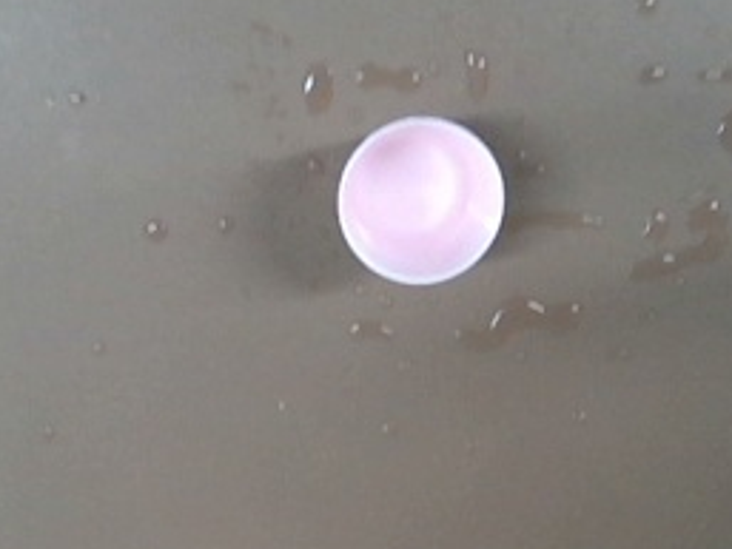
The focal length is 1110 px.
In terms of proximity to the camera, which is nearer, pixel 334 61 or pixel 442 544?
pixel 334 61

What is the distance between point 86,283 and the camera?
23.79 inches

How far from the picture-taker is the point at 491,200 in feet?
1.77

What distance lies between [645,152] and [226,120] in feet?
0.74

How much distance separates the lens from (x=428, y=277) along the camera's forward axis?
53.4cm

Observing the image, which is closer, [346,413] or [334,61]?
[334,61]

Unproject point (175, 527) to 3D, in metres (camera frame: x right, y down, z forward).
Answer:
(-0.113, 0.150, 0.636)

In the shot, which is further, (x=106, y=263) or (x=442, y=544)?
(x=442, y=544)

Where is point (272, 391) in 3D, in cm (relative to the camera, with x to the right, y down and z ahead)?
(-5.4, 6.7, 62.2)

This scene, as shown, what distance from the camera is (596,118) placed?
1.980ft

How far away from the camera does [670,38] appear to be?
59.7cm

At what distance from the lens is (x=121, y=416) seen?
2.035ft

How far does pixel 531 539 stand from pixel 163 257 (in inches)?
10.65

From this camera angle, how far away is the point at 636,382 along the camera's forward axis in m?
0.63

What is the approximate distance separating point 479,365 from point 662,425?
0.11 meters

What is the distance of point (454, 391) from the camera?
2.063 feet

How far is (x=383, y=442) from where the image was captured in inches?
24.91

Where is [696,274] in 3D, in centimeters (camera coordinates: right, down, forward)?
(18.2, 0.1, 62.3)

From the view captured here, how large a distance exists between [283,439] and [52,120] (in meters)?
0.22

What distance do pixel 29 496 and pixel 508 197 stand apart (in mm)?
322

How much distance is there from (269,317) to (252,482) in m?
0.10
